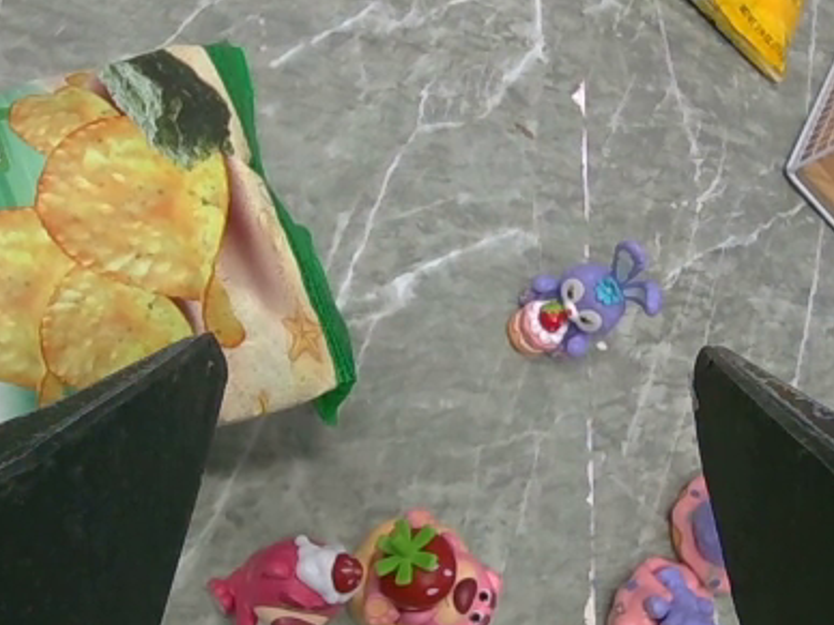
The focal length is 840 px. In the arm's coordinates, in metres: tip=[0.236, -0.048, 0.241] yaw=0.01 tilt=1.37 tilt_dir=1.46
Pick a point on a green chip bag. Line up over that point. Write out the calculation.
Green chip bag: pixel (39, 233)
Going straight down, the gripper lands at: (177, 521)
Offset right in the image ≈ -0.072 m
Offset up in the image ≈ 0.069 m
Image right, in the arm's axes = (cos(yaw), sin(yaw)) = (cos(0.01), sin(0.01)) = (1.000, 0.010)
Image up, in the arm's axes = (-sin(yaw), cos(yaw)) = (-0.010, 1.000)
Move = offset right × image right + offset up × image up = -0.072 × (1.000, 0.010) + 0.069 × (-0.010, 1.000) = (-0.073, 0.068) m
Goal = tip + move = (0.236, -0.048) + (-0.073, 0.068) = (0.163, 0.020) m
Length of the move = √((-0.073)² + 0.068²) = 0.100 m
Already lined up (within 0.02 m)? 0.100 ≥ 0.02, so no
